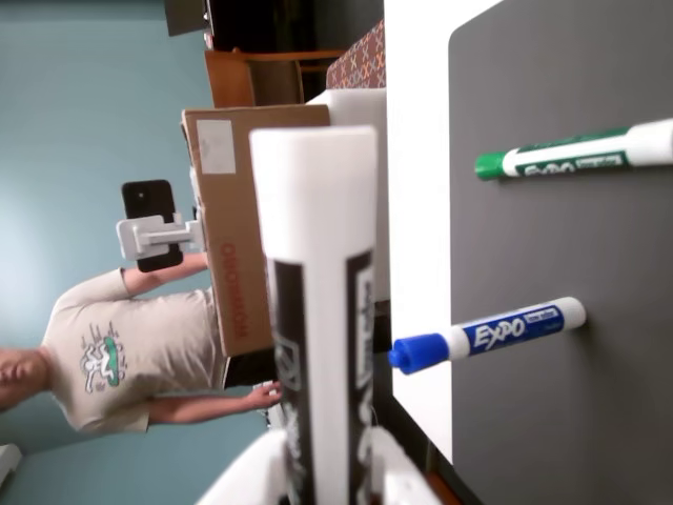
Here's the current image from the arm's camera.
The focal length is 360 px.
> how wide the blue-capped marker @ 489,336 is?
About 15 mm.
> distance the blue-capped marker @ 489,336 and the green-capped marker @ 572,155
About 101 mm.
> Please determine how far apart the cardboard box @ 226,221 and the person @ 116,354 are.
About 669 mm.
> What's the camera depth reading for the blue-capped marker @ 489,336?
About 186 mm.
